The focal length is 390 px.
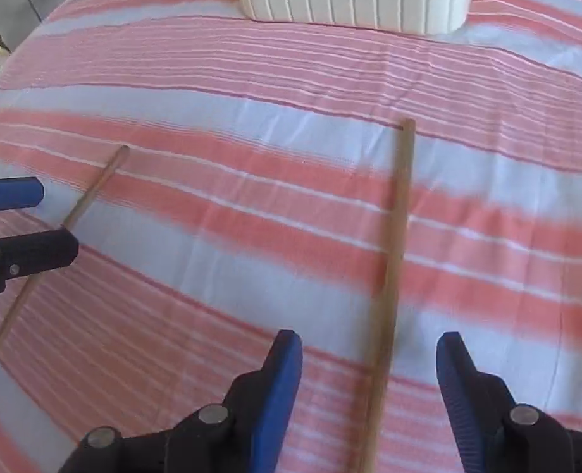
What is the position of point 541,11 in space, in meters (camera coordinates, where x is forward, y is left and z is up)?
(0.198, -0.167, 0.162)

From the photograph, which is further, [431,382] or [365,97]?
[365,97]

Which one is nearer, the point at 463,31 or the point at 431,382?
the point at 431,382

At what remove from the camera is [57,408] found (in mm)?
144

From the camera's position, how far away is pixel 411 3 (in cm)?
18.6

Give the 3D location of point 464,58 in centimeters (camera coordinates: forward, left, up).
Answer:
(18.7, -9.3, 10.2)

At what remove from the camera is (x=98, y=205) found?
0.635ft

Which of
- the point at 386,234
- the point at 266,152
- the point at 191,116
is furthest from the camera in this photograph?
the point at 191,116

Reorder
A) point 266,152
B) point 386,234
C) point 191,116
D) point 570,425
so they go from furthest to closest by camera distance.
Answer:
point 191,116, point 266,152, point 386,234, point 570,425

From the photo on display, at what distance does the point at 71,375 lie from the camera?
15.0cm

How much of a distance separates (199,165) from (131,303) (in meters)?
0.073

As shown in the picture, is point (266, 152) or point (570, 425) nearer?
point (570, 425)

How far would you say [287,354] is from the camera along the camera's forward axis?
0.106 m

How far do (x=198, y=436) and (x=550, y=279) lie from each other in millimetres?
133

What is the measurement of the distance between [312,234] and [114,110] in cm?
17.0

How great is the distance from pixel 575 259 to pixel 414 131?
0.093 meters

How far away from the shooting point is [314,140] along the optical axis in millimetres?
180

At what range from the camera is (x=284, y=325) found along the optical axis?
0.141 m

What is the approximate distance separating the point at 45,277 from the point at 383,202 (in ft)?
0.587

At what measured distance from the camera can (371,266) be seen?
145 mm

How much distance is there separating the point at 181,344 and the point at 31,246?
0.279 ft

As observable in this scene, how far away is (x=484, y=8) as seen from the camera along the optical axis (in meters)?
0.208

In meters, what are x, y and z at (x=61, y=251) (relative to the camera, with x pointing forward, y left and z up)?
(0.165, 0.113, -0.007)
